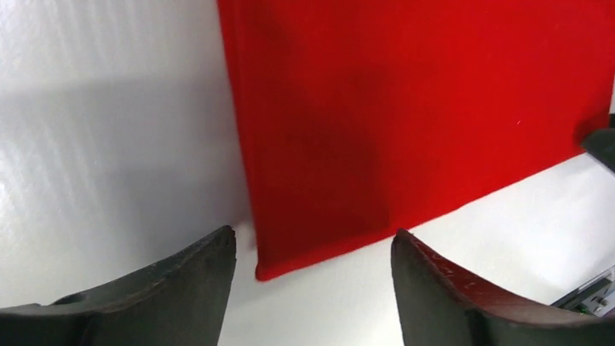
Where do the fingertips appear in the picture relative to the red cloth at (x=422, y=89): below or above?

Below.

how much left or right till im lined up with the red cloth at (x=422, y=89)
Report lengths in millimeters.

48 millimeters to the right.

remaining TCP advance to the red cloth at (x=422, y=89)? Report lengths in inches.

~2.2 inches.

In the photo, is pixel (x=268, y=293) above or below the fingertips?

Below.

